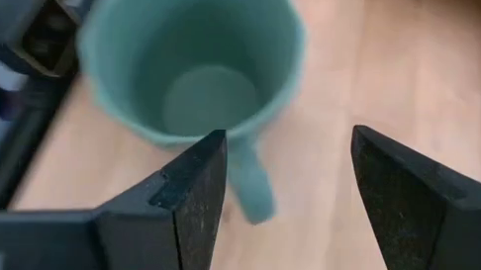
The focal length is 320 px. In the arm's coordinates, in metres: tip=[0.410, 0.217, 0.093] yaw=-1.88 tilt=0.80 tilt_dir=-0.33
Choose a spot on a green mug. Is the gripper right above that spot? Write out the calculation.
Green mug: at (191, 38)
Spot straight below the gripper: (268, 191)
Offset right in the image ≈ -0.047 m
Offset up in the image ≈ 0.078 m
Image right, in the arm's axes = (cos(yaw), sin(yaw)) = (cos(-1.88), sin(-1.88)) = (-0.304, -0.953)
Image up, in the arm's axes = (-sin(yaw), cos(yaw)) = (0.953, -0.304)
Move = offset right * image right + offset up * image up = -0.047 * (-0.304, -0.953) + 0.078 * (0.953, -0.304) = (0.089, 0.021) m
Target = tip + move = (0.410, 0.217) + (0.089, 0.021) = (0.499, 0.238) m
Distance to move = sqrt(0.089^2 + 0.021^2) = 0.091 m
Lined up (within 0.02 m)? 0.091 >= 0.02, so no
